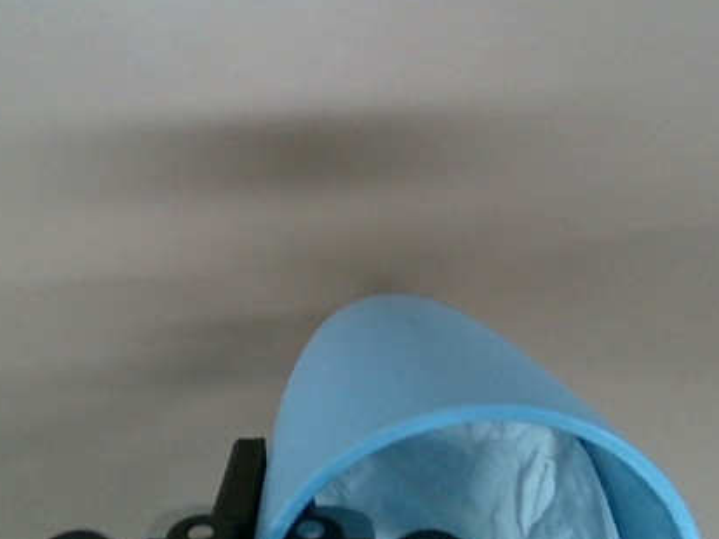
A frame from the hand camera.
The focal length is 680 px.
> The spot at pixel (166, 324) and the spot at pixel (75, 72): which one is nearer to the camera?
spot at pixel (75, 72)
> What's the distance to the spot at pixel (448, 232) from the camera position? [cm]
27.1
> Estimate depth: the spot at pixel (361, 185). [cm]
26.0
